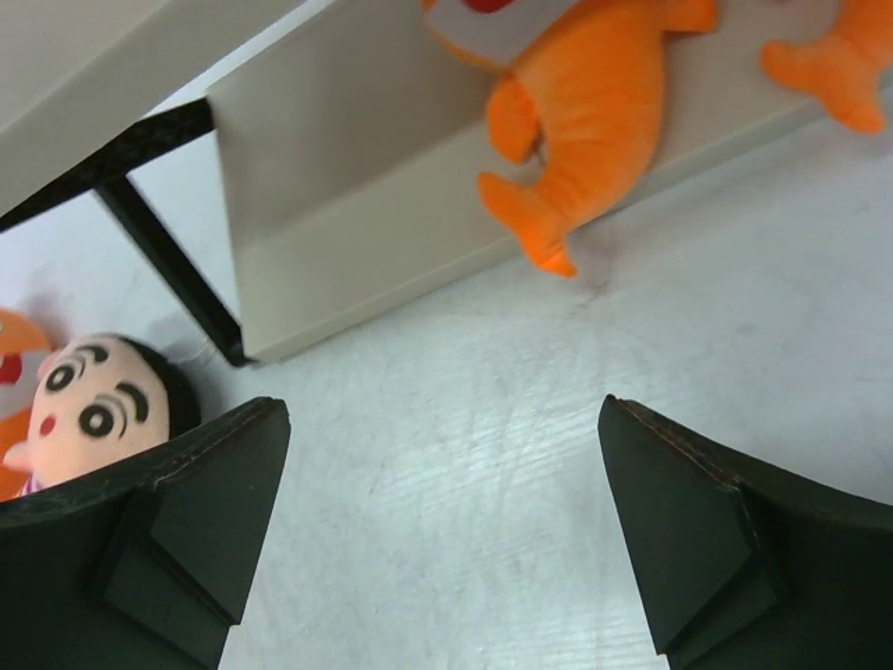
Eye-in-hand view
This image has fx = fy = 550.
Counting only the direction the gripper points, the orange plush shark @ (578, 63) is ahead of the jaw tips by 7 inches.
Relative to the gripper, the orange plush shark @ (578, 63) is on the right.
